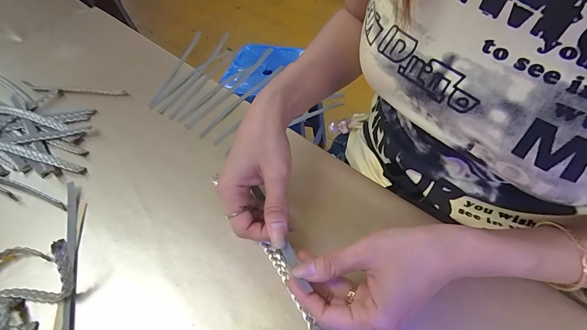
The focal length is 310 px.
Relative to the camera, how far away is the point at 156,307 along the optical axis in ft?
0.912

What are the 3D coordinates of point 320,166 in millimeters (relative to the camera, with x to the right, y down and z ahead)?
(31, 2, 368)

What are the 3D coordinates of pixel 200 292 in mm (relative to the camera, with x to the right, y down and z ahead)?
(-87, 119, 284)

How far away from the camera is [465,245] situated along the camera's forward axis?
22.3cm

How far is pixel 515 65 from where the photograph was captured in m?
0.180

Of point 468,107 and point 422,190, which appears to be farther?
point 422,190

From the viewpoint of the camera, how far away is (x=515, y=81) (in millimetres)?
182

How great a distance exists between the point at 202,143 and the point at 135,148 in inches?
3.70

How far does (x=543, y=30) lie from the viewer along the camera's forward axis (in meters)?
0.164

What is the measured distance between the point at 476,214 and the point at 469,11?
0.634 ft

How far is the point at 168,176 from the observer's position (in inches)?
14.88

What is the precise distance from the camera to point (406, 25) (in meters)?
0.218

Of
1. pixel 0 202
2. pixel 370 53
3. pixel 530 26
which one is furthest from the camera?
pixel 0 202

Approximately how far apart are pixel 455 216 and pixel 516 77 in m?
0.162

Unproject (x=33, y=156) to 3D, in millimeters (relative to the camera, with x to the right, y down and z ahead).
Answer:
(-331, -11, 379)

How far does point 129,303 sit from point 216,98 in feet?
0.947

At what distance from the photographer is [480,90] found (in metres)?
0.196

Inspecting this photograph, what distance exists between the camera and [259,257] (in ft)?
0.992

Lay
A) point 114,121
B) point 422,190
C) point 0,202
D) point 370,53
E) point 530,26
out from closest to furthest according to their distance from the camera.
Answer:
point 530,26 < point 370,53 < point 422,190 < point 0,202 < point 114,121

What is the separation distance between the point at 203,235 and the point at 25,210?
222 millimetres

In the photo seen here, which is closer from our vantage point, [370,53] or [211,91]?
[370,53]

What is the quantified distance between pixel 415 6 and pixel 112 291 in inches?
13.75

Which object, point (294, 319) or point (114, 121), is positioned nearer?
point (294, 319)
